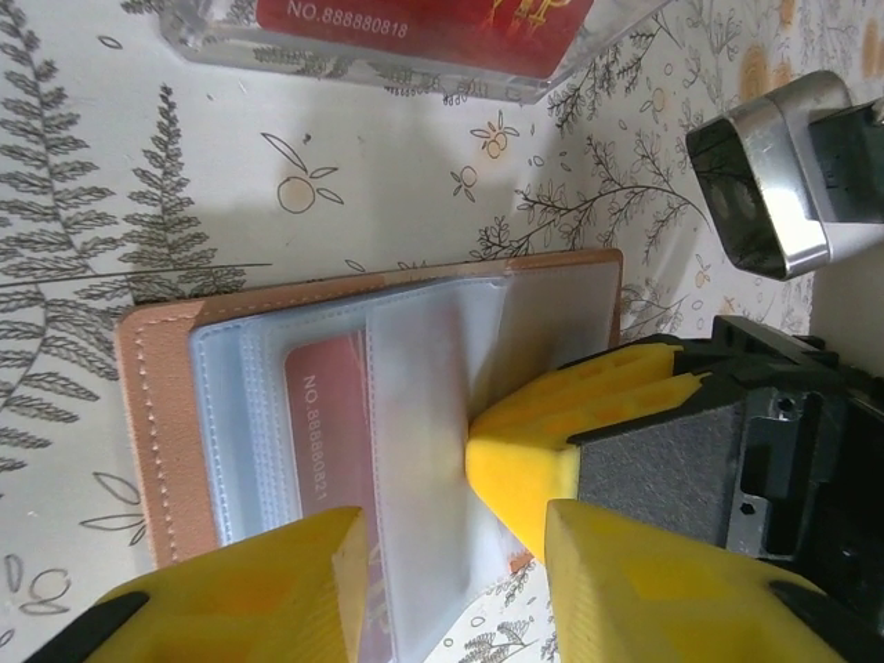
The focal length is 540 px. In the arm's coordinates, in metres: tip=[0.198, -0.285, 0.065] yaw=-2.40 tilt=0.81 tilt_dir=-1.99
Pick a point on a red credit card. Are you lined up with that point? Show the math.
Red credit card: pixel (326, 380)
Where the gripper would land if it went straight down: (343, 469)
Error right in the image ≈ -0.003 m
Error up in the image ≈ 0.022 m
Image right, in the arm's axes = (cos(yaw), sin(yaw)) = (cos(-2.40), sin(-2.40)) = (-0.737, -0.675)
Image up, in the arm's axes = (-sin(yaw), cos(yaw)) = (0.675, -0.737)
Move = error right * image right + error up * image up = -0.003 * (-0.737, -0.675) + 0.022 * (0.675, -0.737) = (0.017, -0.014) m
New position = tip + move = (0.198, -0.285) + (0.017, -0.014) = (0.215, -0.299) m
Length of the move = sqrt(0.017^2 + (-0.014)^2) = 0.022 m
Lined up (within 0.02 m)? 0.022 >= 0.02, so no
